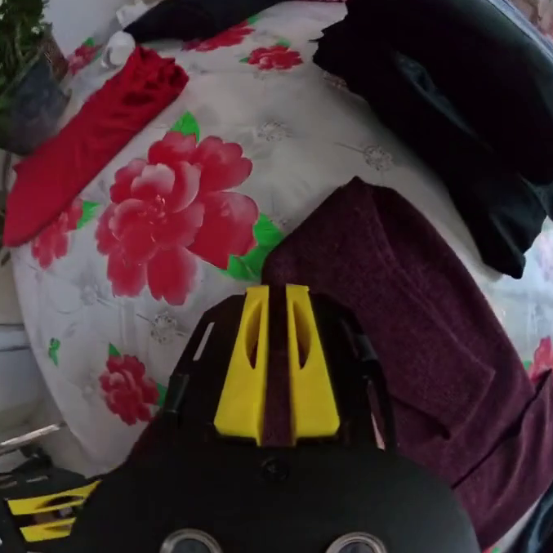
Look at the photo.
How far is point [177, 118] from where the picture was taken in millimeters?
245
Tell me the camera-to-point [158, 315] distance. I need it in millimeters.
213
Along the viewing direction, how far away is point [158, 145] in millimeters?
239
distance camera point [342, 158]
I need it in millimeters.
217
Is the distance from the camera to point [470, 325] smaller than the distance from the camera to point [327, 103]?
Yes
